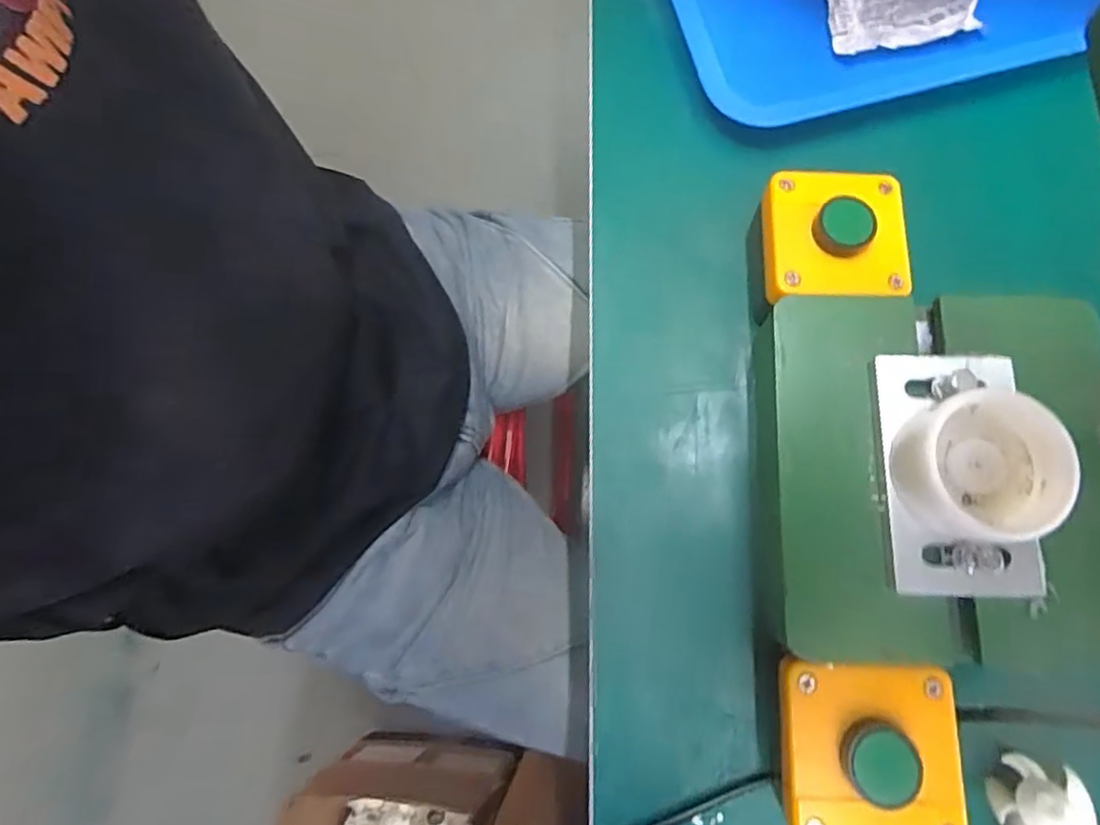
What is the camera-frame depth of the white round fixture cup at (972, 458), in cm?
25.8
